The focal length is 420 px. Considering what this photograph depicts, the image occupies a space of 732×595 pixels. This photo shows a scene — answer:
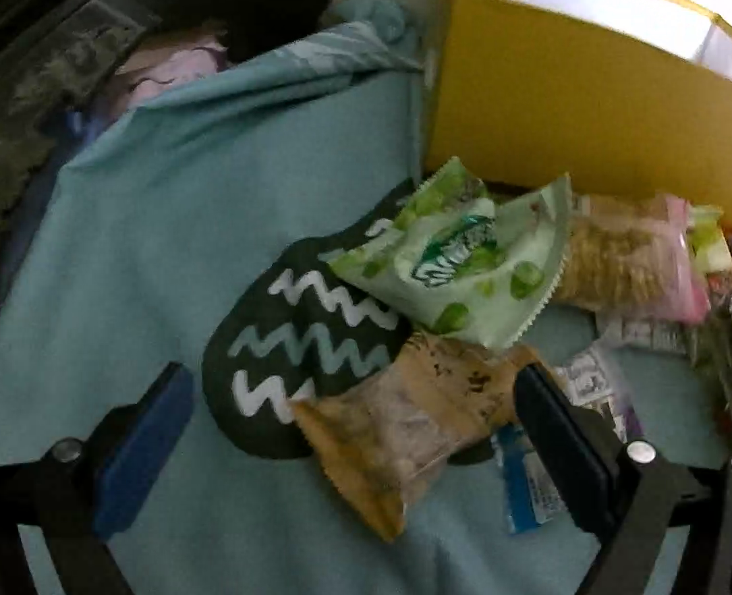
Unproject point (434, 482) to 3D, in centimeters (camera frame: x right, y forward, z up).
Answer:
(2.8, 15.5, -7.5)

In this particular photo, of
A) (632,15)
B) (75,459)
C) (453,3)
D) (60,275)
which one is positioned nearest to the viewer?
(75,459)

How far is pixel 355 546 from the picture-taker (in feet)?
0.460

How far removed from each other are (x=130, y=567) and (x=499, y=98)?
0.864 feet

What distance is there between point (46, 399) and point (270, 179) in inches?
6.73

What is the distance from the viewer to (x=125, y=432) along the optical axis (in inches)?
2.93

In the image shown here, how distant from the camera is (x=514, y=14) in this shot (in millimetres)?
132

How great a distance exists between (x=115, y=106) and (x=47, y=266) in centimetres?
14.5

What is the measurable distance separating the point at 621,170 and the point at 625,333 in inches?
3.52

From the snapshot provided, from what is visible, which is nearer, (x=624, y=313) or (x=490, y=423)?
(x=490, y=423)

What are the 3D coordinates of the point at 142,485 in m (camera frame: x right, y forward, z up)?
(-0.048, 0.076, -0.043)

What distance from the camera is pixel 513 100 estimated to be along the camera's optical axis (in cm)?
17.0

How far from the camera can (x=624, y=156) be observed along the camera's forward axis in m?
0.183

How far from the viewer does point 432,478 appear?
0.468 feet

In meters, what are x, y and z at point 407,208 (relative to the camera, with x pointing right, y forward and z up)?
(0.021, 0.201, 0.043)

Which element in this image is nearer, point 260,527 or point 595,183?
point 260,527

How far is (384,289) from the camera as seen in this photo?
17.9cm

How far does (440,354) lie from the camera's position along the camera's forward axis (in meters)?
0.159

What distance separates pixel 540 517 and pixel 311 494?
0.312ft

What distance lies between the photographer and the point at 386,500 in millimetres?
135

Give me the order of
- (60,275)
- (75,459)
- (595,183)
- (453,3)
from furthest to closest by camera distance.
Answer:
(595,183) > (60,275) > (453,3) > (75,459)

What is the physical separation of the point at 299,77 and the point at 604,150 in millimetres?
197

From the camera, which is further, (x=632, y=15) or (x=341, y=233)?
(x=632, y=15)
